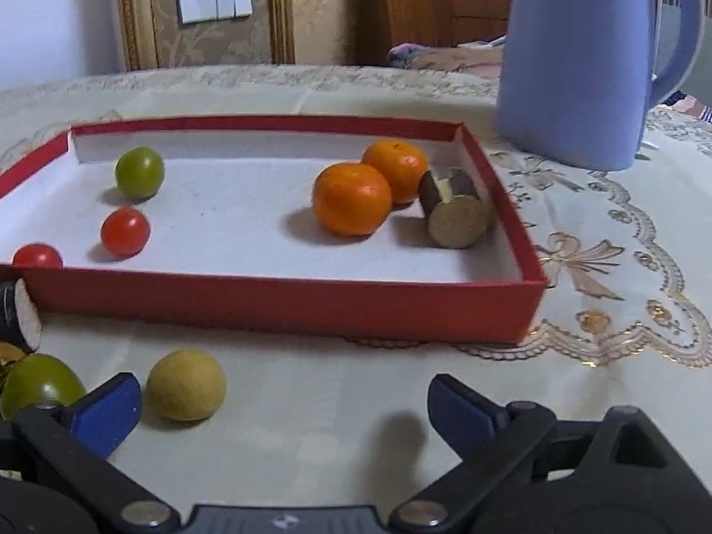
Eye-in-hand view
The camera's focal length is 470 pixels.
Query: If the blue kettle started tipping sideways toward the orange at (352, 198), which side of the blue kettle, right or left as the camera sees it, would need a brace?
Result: Left.
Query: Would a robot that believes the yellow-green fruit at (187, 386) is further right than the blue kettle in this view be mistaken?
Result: Yes.
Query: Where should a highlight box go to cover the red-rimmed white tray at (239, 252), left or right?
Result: Left.
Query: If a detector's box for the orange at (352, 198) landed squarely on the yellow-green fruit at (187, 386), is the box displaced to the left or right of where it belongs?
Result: Left.
